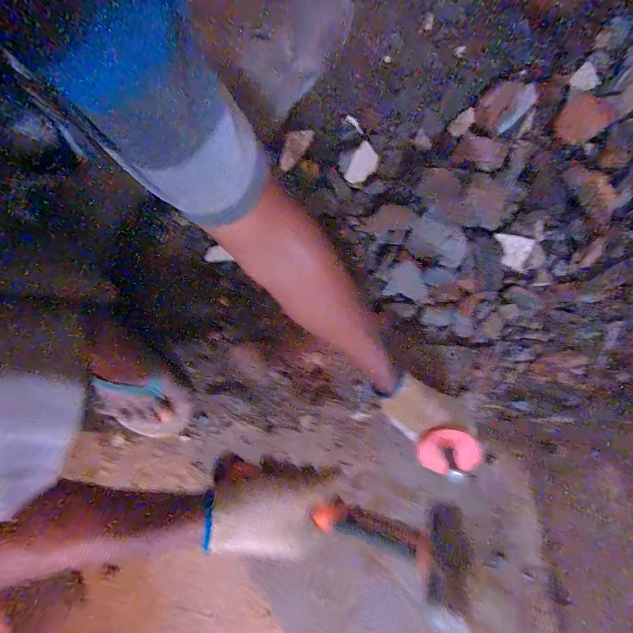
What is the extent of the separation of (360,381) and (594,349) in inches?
16.31

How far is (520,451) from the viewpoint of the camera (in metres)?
0.502

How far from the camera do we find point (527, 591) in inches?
17.36

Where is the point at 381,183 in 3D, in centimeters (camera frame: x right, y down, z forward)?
(12.1, -25.0, 58.4)

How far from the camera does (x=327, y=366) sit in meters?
0.552

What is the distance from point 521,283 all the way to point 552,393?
0.196 m

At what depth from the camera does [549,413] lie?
0.522m

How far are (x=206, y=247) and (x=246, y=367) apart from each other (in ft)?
0.709

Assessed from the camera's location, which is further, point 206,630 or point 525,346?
point 525,346

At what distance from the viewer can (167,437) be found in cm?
50.6

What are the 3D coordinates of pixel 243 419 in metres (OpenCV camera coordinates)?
(-0.125, 0.175, 0.530)

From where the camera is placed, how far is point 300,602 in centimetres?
46.1

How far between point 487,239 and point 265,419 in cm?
48.1

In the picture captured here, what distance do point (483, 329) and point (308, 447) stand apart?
36.4 cm

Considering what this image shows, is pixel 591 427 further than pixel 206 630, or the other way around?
pixel 591 427

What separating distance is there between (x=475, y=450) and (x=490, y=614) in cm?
24.9

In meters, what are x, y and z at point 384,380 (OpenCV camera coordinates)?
(0.117, 0.109, 0.534)

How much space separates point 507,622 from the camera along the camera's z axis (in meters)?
0.430

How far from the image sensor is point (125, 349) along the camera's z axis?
1.603ft

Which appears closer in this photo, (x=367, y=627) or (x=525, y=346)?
(x=367, y=627)

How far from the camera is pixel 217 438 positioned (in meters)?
0.520
